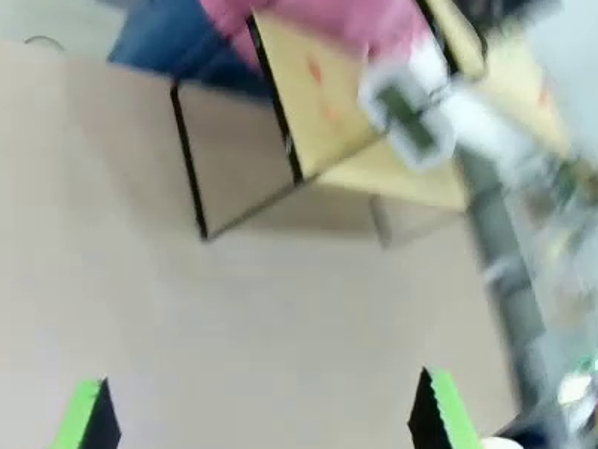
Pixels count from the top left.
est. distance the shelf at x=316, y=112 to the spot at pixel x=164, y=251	223 millimetres
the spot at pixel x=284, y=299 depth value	670 millimetres
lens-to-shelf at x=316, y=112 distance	577 millimetres
